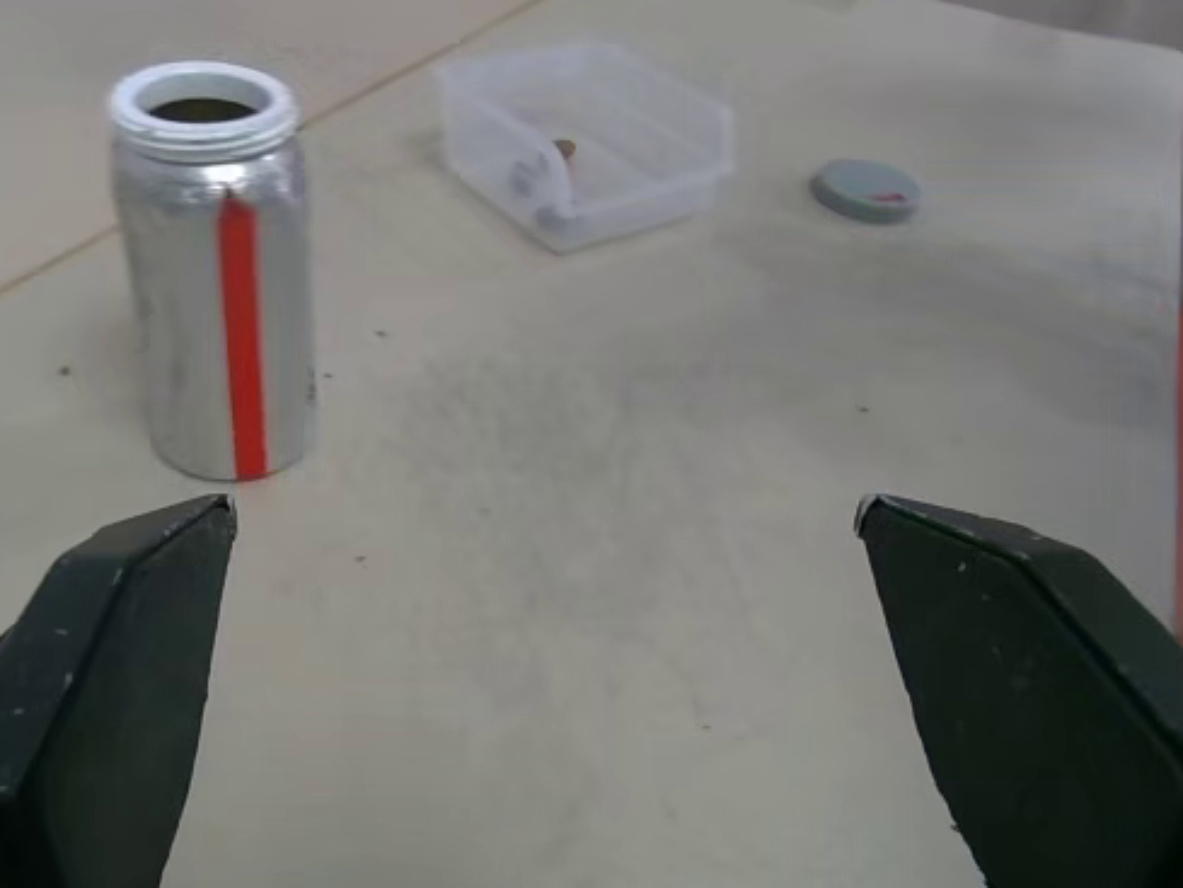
Q: What would the jar @ x=216, y=267 measure tip to tip?
A: 11.6 centimeters
Q: How wide must the gripper open to fit around the jar @ x=216, y=267?
A: 4.7 centimeters
